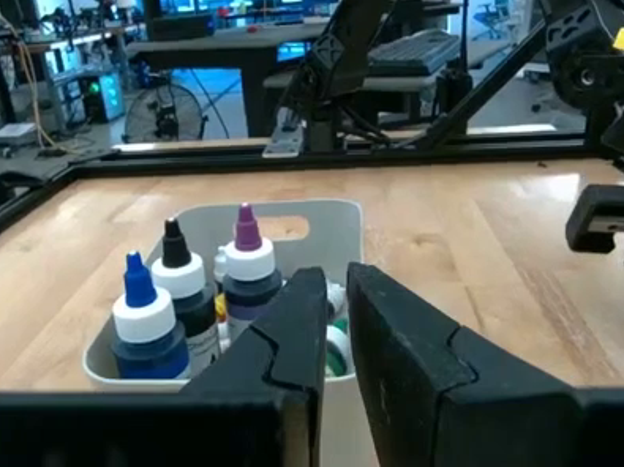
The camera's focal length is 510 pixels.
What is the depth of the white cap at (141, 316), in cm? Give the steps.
True size ~ 2.6 cm
Endpoints: (115, 323), (172, 309)
Size in pixels = sqrt((172 - 115)**2 + (323 - 309)**2) = 59 px
Depth = focal length * true size / size in pixels = 510 * 2.6 / 59 = 22.5 cm
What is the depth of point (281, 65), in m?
1.07
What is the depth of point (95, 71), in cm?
443.9
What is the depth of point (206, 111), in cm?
358.4
